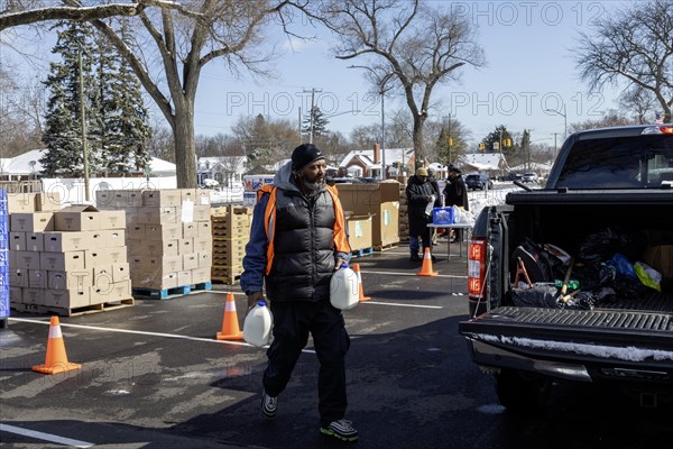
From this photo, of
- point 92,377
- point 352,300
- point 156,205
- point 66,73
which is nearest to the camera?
point 352,300

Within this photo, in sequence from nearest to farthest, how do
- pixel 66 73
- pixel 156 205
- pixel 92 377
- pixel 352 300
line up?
1. pixel 352 300
2. pixel 92 377
3. pixel 156 205
4. pixel 66 73

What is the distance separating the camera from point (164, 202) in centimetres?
1142

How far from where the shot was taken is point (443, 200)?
61.6ft

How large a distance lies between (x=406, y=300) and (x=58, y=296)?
510 centimetres

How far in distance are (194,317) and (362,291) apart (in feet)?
9.64

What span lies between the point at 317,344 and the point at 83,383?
2.84m

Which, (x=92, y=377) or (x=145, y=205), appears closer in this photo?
(x=92, y=377)

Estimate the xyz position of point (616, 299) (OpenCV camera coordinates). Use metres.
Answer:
(2.10, 0.56, 5.32)

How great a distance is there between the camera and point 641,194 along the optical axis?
15.5 ft

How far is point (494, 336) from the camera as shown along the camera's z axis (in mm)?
4395

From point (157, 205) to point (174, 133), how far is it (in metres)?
10.4

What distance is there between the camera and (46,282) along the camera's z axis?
10.1 metres

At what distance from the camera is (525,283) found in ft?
17.6

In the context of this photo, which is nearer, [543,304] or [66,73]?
[543,304]

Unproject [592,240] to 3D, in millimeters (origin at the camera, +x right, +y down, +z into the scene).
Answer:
(2072, 131, 5730)

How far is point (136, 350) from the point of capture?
8055mm

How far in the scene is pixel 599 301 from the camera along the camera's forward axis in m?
5.27

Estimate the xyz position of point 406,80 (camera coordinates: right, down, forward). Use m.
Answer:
(3.61, -7.43, 36.53)

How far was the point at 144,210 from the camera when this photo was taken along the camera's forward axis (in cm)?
1147

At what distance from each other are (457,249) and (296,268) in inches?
519

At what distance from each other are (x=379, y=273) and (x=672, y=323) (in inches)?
387

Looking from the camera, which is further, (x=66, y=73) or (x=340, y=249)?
(x=66, y=73)
